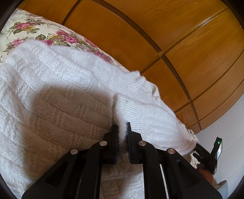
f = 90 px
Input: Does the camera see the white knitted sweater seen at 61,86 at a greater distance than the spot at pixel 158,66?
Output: No.
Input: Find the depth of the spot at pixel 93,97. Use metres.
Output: 0.126 m.
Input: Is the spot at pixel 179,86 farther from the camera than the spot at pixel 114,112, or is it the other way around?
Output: The spot at pixel 179,86.
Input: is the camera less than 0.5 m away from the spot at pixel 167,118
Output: Yes.
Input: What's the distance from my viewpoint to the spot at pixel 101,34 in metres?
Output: 0.269 m.
